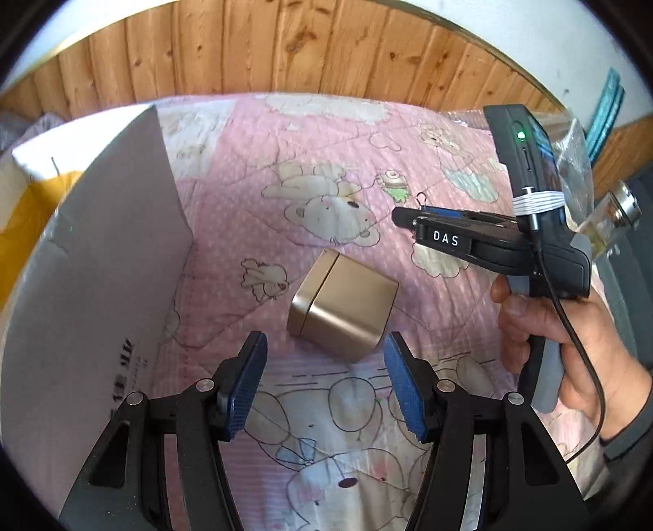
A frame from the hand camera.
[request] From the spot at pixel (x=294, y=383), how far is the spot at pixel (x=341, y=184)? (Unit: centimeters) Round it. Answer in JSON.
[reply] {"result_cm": 19}
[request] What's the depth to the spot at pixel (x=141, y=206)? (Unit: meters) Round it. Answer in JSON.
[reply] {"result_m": 0.10}
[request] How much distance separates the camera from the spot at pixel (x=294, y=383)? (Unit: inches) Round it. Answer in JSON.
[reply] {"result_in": 6}
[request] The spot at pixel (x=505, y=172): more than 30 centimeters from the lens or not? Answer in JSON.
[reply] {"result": true}
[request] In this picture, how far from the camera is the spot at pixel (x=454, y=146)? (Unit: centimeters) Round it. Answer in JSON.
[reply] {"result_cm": 36}
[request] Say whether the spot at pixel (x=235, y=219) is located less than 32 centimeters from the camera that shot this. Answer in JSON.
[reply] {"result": true}
